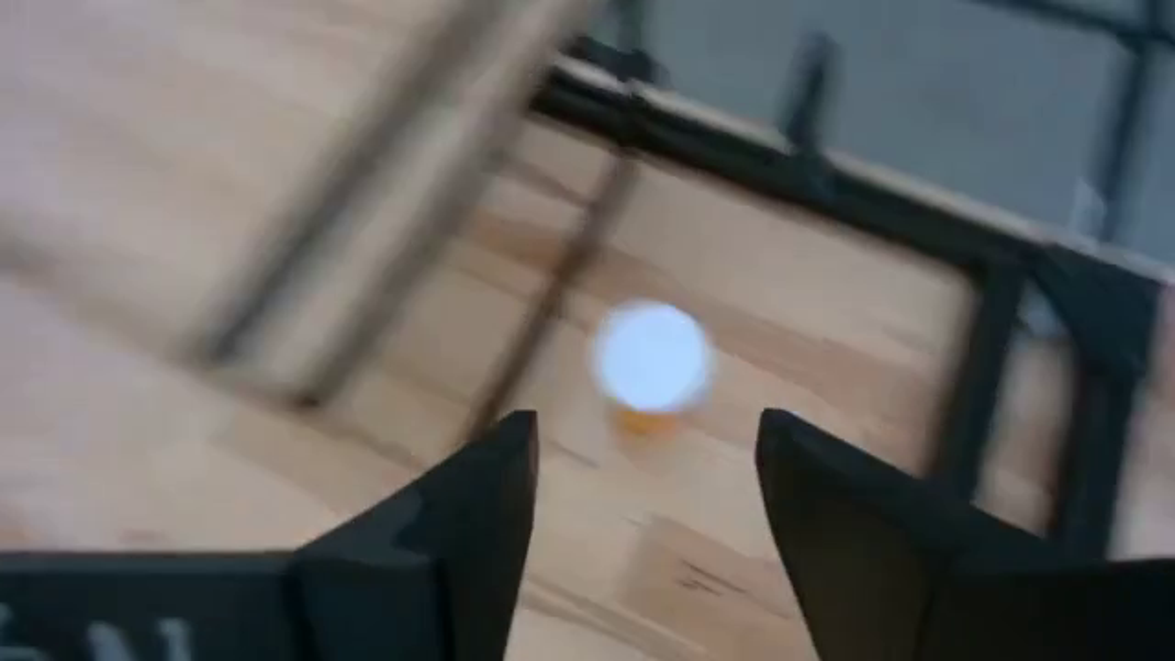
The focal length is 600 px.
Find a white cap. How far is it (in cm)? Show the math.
Position in the image: (650, 338)
Edge pixels: (593, 356), (709, 356)
Span in the image = 709 − 593 = 116 px
True span ≈ 4.6 cm
Depth = focal length × true span ÷ span in the image = 600 × 4.6 ÷ 116 = 23.8 cm
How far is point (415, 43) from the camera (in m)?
0.39
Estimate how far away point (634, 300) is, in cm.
31.8
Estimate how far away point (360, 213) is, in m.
0.34
